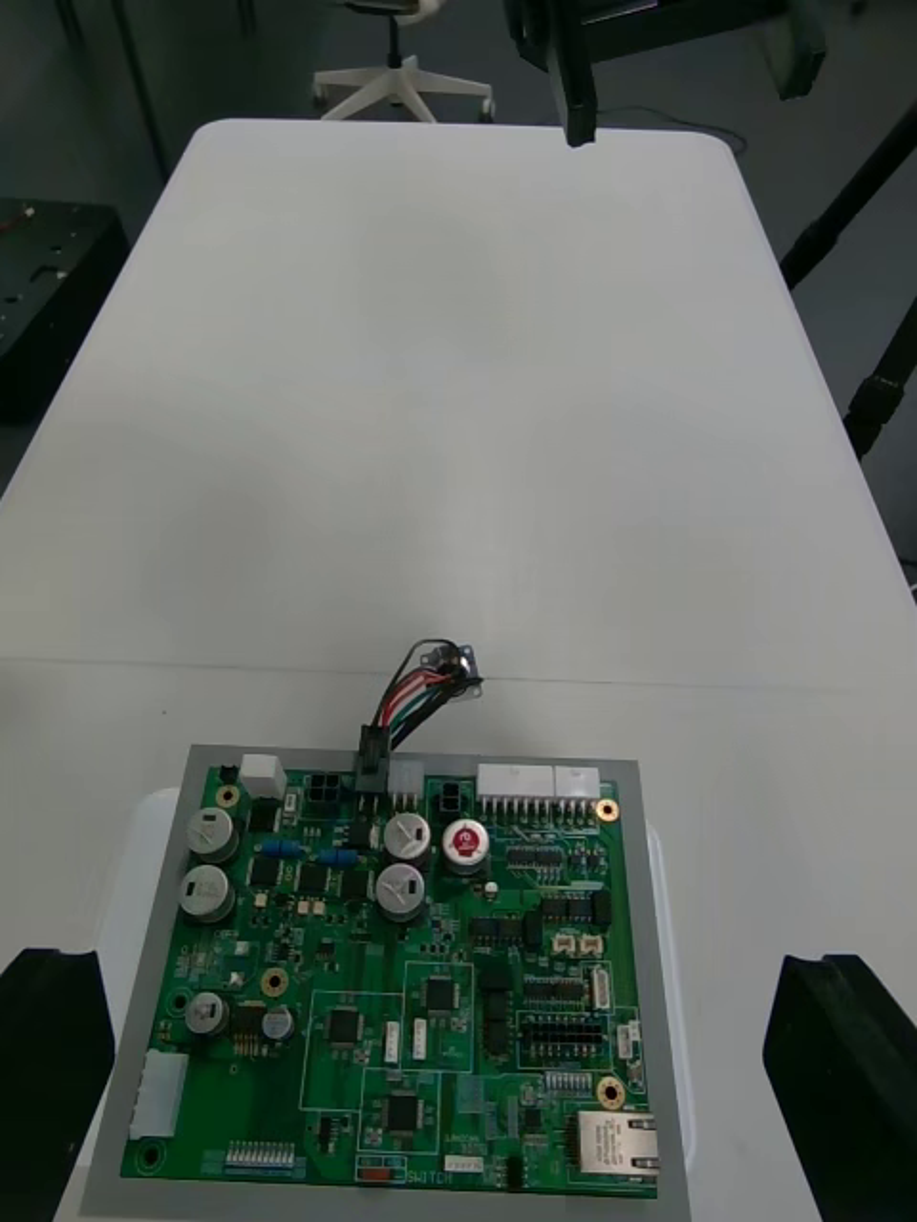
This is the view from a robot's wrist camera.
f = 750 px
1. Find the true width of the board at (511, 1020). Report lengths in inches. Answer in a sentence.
The physical width of the board at (511, 1020) comes out to 6.8in.
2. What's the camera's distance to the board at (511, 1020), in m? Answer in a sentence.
From the lens, the board at (511, 1020) is about 0.265m away.
